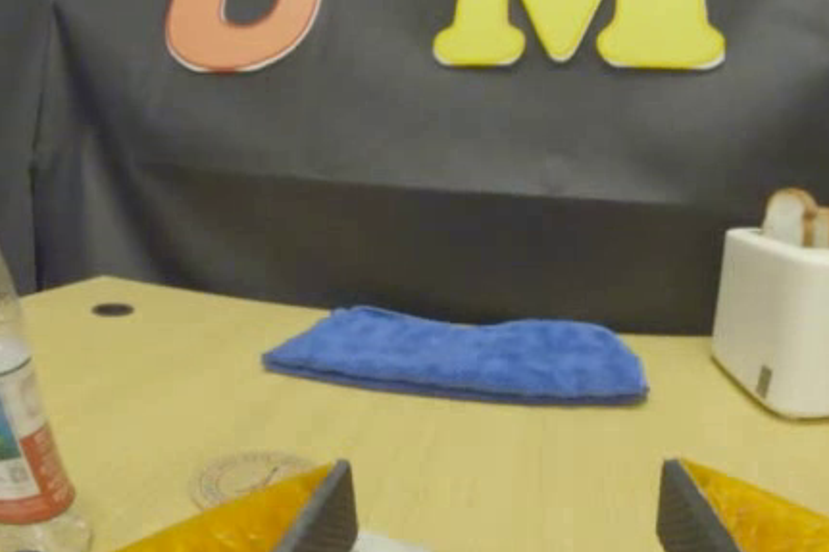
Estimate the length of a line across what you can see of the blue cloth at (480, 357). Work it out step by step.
Actual span ≈ 33.6 cm
Edge pixels: (282, 343), (641, 369)
Span in the image = √((641 − 282)² + (369 − 343)²) = 360 px
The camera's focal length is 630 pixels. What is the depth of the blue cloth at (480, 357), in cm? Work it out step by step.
Depth = focal length × actual span / span in the image = 630 × 33.6 / 360 = 58.8 cm
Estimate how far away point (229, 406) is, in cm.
45.9
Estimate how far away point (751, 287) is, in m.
0.561
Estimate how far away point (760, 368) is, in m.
0.513
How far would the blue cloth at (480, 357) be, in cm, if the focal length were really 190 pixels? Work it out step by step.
Depth = focal length × actual span / span in the image = 190 × 33.6 / 360 = 17.7 cm
